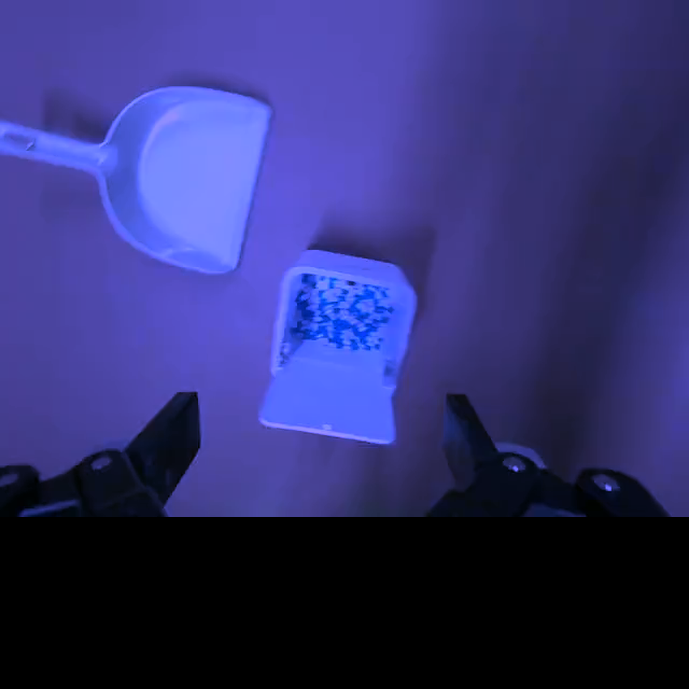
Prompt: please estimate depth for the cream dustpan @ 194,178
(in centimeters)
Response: ~55.8 centimetres

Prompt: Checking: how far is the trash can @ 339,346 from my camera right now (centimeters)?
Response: ~60.1 centimetres

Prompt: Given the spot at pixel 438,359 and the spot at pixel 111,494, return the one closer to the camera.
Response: The spot at pixel 111,494

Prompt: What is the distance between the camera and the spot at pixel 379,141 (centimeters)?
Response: ~53.9 centimetres

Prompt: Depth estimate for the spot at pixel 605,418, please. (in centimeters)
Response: ~62.4 centimetres

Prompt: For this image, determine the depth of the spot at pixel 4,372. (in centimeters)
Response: ~63.4 centimetres

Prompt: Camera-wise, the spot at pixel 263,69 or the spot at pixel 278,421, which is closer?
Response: The spot at pixel 278,421

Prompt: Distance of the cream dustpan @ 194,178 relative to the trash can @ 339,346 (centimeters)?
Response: ~30.6 centimetres

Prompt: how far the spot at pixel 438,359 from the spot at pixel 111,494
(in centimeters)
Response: ~56.7 centimetres

